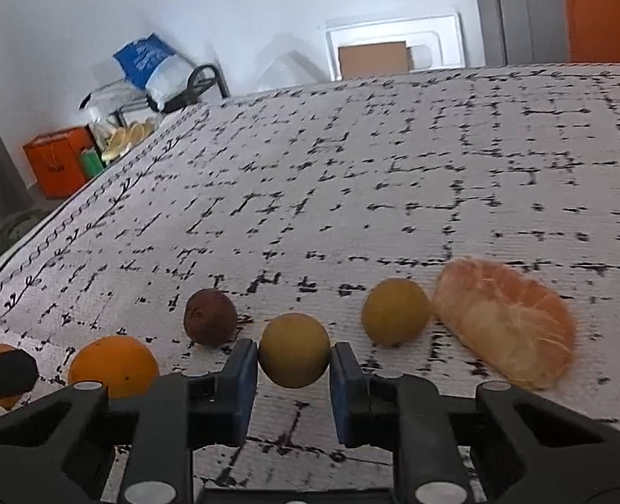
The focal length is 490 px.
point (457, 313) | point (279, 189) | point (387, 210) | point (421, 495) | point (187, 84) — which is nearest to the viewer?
point (421, 495)

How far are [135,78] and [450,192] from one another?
1.760 m

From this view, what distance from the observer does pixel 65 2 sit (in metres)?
1.830

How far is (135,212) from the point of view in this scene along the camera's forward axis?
13.93 inches

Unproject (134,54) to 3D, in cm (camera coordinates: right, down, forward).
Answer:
(-66.9, -75.1, 170.5)

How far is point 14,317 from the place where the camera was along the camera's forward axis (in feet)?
0.912

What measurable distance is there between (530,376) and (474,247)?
0.080m

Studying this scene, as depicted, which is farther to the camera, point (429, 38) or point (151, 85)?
point (151, 85)

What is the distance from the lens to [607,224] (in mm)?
212

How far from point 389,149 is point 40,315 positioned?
0.250 metres

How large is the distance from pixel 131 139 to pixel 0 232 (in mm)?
1043

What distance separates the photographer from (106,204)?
0.380 m

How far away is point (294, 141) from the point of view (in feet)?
1.250

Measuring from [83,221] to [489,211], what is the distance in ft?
0.979

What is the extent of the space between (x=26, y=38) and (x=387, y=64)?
1758 mm

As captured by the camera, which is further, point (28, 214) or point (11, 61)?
point (28, 214)

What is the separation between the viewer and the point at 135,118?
1.936m

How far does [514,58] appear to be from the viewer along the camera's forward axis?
145.8cm

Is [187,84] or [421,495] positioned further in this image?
[187,84]

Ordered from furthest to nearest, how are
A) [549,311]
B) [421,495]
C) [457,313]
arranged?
[457,313] > [549,311] > [421,495]

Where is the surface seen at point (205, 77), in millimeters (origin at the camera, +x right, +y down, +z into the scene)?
(-415, -694, 1860)

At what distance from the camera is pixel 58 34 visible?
6.359ft

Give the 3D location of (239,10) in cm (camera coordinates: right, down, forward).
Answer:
(-25.8, -89.4, 167.8)
